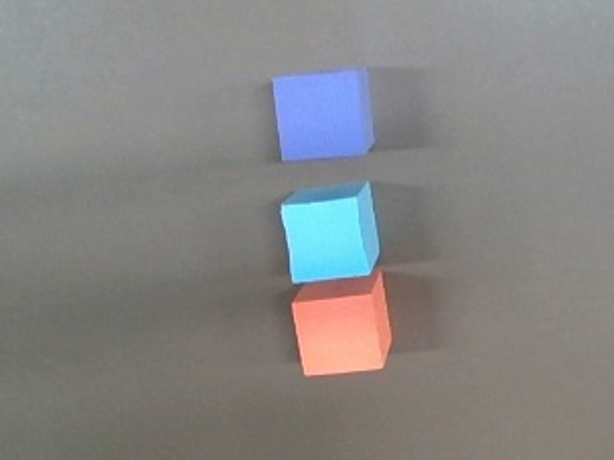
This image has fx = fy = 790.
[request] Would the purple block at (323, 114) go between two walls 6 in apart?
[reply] Yes.
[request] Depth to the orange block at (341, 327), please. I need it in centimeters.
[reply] Approximately 58.8 cm.
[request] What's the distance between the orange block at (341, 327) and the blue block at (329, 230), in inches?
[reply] Approximately 3.0 in.
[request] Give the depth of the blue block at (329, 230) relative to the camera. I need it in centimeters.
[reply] Approximately 57.1 cm.
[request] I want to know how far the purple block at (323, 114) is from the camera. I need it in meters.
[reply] Approximately 0.552 m.
